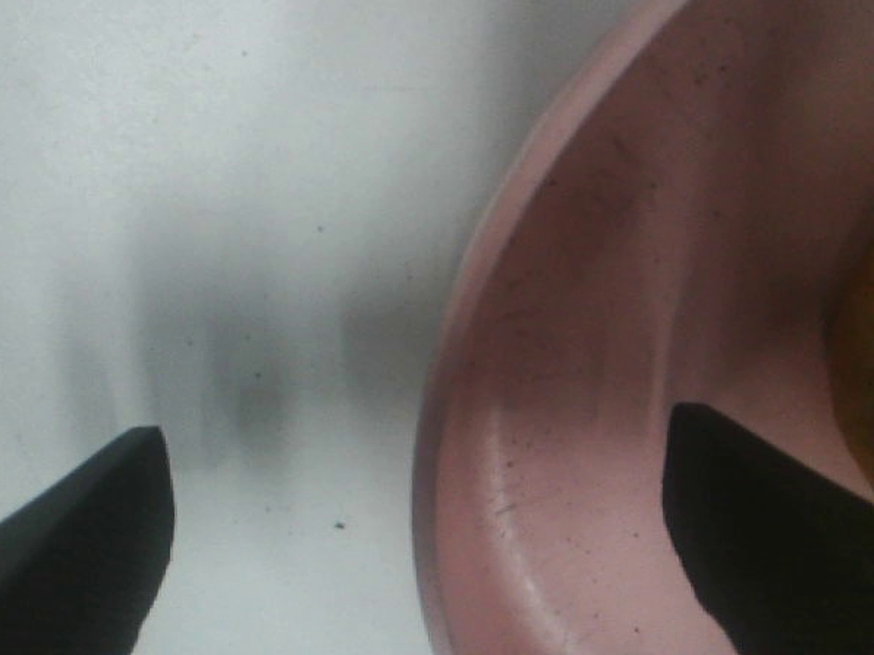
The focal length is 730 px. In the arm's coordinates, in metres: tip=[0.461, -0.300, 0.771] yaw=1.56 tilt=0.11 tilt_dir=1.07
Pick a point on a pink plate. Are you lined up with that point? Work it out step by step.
Pink plate: pixel (596, 391)
Spot straight below the gripper: (395, 403)
Error right in the image: about 0.035 m
Error up in the image: about 0.006 m
Image right, in the arm's axes = (cos(yaw), sin(yaw)) = (cos(1.56), sin(1.56)) = (0.011, 1.000)
Image up, in the arm's axes = (-sin(yaw), cos(yaw)) = (-1.000, 0.011)
Move = error right * image right + error up * image up = 0.035 * (0.011, 1.000) + 0.006 * (-1.000, 0.011) = (-0.006, 0.035) m
Goal = tip + move = (0.461, -0.300) + (-0.006, 0.035) = (0.455, -0.265) m
Distance to move = sqrt((-0.006)^2 + 0.035^2) = 0.036 m
Lined up (within 0.02 m)? 0.036 >= 0.02, so no
